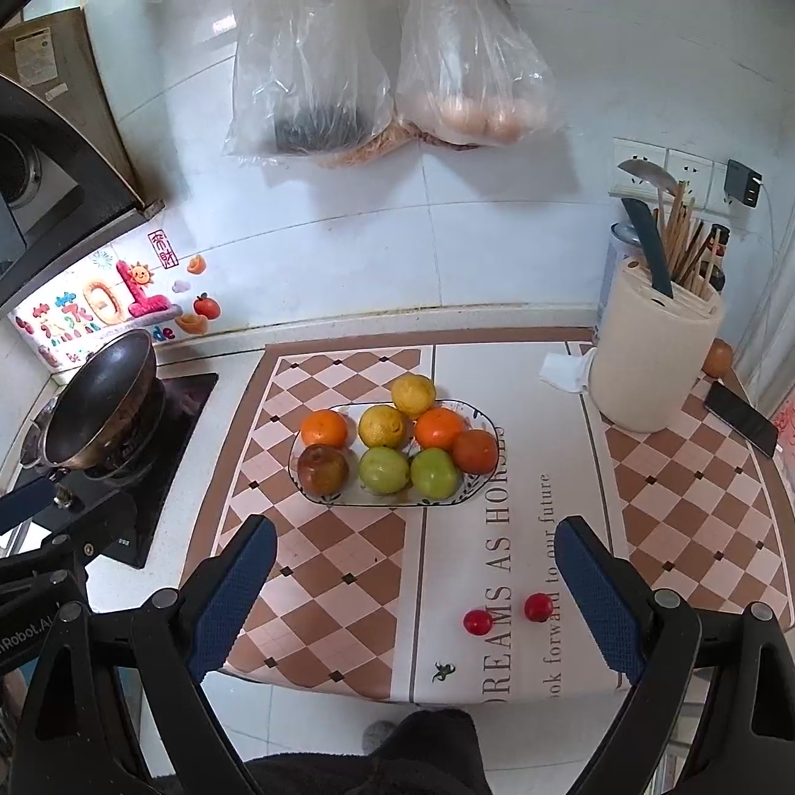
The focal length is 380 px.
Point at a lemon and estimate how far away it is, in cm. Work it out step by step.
Location: (380, 426)
Edges: (358, 426), (405, 426)
Span in the image = 405 - 358 = 47 px
Actual span ≈ 5.9 cm
Depth = focal length · actual span / span in the image = 380 · 5.9 / 47 = 47.7 cm
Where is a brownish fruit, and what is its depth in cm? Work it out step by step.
Location: (323, 468)
Edges: (297, 473), (348, 467)
Span in the image = √((348 - 297)² + (473 - 467)²) = 51 px
Actual span ≈ 6.4 cm
Depth = focal length · actual span / span in the image = 380 · 6.4 / 51 = 47.7 cm
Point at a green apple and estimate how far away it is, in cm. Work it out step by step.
Location: (435, 476)
Edges: (421, 452), (447, 498)
Span in the image = √((447 - 421)² + (498 - 452)²) = 53 px
Actual span ≈ 6.1 cm
Depth = focal length · actual span / span in the image = 380 · 6.1 / 53 = 43.7 cm
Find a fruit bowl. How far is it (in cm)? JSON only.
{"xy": [353, 495], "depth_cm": 47.2}
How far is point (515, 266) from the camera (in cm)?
55.5
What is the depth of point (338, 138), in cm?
32.7
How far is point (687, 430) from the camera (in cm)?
46.1
